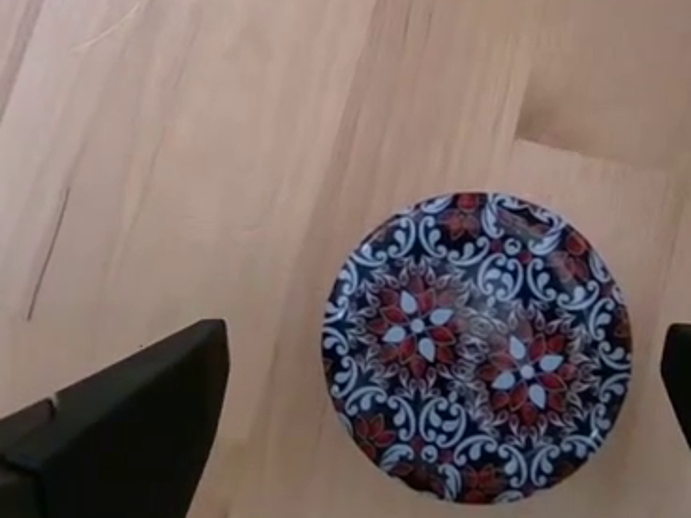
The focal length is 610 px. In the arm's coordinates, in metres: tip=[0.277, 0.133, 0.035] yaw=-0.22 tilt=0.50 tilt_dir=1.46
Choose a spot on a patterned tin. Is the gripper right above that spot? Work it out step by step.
Patterned tin: at (477, 344)
Where the gripper would land: (453, 349)
Gap right in the picture ≈ 0.005 m
Gap up in the picture ≈ 0.001 m
Picture right, in the arm's axes = (cos(yaw), sin(yaw)) = (cos(-0.22), sin(-0.22)) = (0.976, -0.218)
Picture up, in the arm's axes = (-sin(yaw), cos(yaw)) = (0.218, 0.976)
Move = gap right · picture right + gap up · picture up = 0.005 · (0.976, -0.218) + 0.001 · (0.218, 0.976) = (0.005, 0.000) m
Target = tip + move = (0.277, 0.133) + (0.005, 0.000) = (0.282, 0.133) m
Distance to move = √(0.005² + 0.000²) = 0.005 m
Lined up (within 0.02 m)? 0.005 < 0.02, so yes
